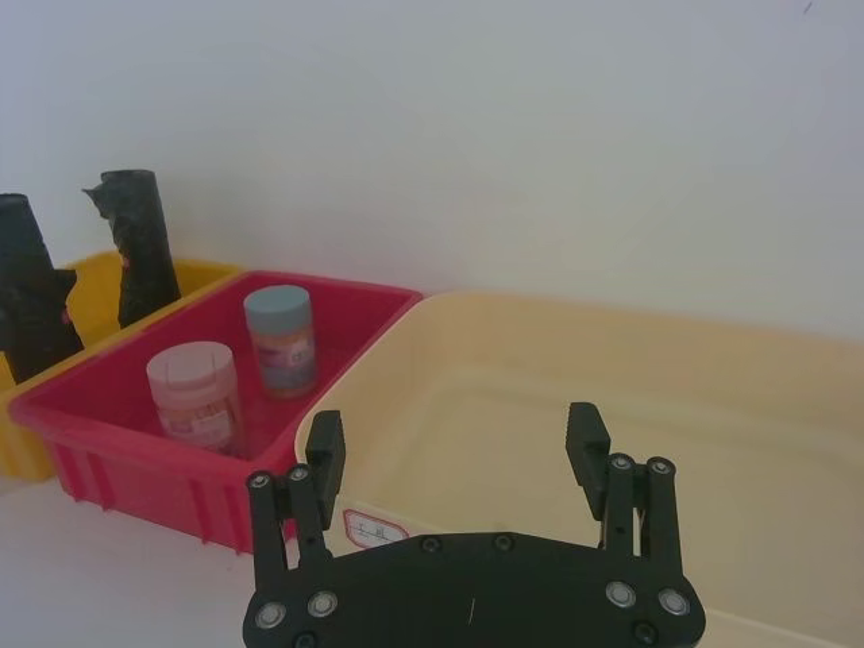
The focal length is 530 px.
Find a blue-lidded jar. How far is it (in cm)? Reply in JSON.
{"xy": [278, 339], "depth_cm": 39.8}
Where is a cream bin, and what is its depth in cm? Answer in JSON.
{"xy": [609, 313], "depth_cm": 40.0}
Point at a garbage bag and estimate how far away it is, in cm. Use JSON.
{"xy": [134, 249], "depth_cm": 45.0}
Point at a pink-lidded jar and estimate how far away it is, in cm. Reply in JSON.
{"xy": [197, 393], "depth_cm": 31.1}
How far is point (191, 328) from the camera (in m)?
0.426
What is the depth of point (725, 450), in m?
0.367
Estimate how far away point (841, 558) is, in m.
0.301
